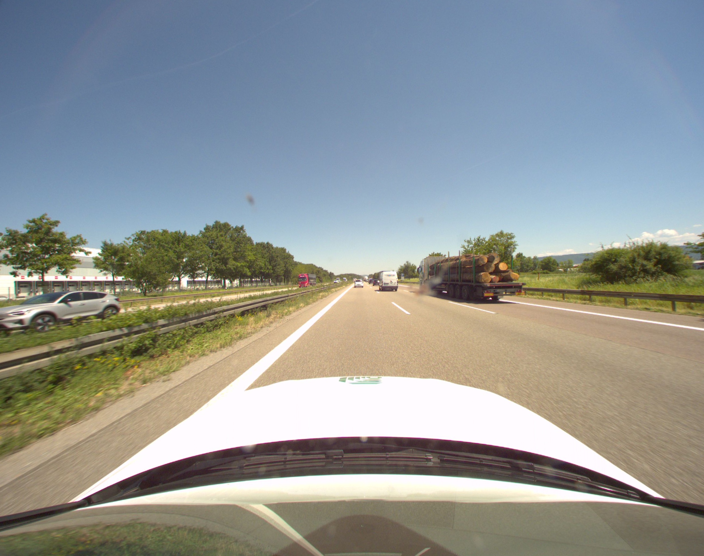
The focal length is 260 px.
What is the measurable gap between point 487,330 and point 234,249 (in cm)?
8100

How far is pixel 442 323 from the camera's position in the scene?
8.99 m

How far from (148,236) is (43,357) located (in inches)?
2948

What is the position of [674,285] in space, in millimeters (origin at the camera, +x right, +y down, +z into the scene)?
(17408, 485, 14443)

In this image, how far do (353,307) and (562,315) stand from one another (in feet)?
30.5

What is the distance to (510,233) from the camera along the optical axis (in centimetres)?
3599

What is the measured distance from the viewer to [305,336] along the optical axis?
713cm

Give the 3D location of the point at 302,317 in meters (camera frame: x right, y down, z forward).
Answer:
(-2.19, 1.66, 10.69)

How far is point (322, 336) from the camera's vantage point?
281 inches

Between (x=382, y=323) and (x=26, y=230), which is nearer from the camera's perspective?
(x=382, y=323)

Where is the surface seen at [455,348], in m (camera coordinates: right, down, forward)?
(2.11, 1.54, 5.66)

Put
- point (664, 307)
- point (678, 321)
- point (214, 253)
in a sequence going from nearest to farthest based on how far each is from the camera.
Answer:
1. point (678, 321)
2. point (664, 307)
3. point (214, 253)

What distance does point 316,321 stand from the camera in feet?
31.9

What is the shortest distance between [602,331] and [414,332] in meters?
5.22

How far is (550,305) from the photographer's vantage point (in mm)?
14093

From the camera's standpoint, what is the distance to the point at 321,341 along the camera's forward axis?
639cm

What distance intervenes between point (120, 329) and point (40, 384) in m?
1.34

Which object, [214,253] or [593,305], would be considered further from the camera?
[214,253]

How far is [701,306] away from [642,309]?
104 inches

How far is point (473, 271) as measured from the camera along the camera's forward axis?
1797 centimetres

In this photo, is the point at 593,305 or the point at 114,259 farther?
the point at 114,259

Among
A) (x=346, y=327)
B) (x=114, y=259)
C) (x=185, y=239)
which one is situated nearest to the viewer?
(x=346, y=327)

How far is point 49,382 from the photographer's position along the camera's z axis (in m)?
3.58
